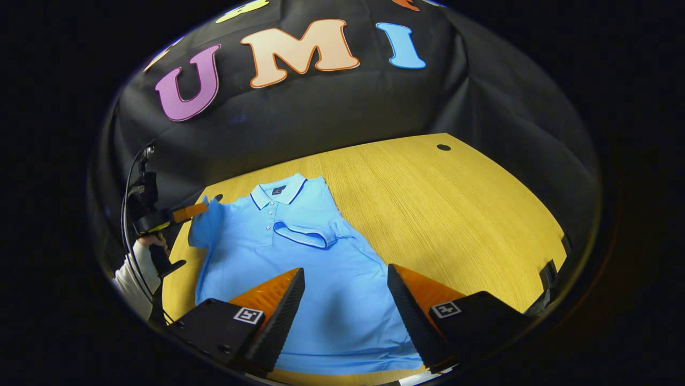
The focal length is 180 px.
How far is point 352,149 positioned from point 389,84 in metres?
0.320

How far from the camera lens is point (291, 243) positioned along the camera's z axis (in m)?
0.318

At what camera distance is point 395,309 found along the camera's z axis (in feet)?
0.632

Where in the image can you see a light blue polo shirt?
(299,258)

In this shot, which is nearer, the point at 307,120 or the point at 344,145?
the point at 307,120

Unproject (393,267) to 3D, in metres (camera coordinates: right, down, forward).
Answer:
(0.046, 0.072, 0.140)

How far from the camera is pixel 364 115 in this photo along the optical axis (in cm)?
54.0

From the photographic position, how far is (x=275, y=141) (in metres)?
0.527

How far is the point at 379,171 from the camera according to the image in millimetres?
463

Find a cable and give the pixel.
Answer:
(124, 223)

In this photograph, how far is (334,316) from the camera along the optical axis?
19.8 cm

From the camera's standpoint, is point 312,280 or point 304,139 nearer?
point 312,280

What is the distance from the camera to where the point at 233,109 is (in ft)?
1.293

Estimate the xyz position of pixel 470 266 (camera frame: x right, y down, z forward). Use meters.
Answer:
(0.221, 0.135, 0.212)

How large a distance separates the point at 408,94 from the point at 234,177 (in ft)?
2.513

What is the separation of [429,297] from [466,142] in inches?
40.46

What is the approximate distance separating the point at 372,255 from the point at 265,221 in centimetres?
25.7

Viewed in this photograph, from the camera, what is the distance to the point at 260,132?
486mm

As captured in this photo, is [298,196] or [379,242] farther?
[298,196]

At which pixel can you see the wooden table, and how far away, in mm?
(455,214), 305 mm
